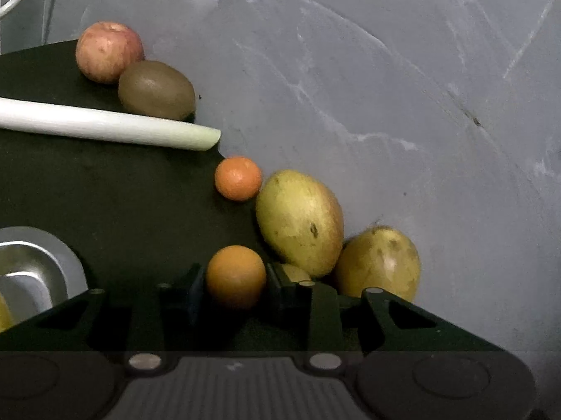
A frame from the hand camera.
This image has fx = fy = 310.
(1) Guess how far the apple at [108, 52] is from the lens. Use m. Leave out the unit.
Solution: 0.227
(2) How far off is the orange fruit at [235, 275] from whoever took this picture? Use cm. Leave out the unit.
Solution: 14.6
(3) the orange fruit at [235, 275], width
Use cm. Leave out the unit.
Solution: 3.1
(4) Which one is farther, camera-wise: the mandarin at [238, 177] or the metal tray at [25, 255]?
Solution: mandarin
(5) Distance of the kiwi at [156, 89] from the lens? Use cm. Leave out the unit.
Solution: 21.4
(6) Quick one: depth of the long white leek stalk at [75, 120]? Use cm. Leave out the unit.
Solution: 19.0
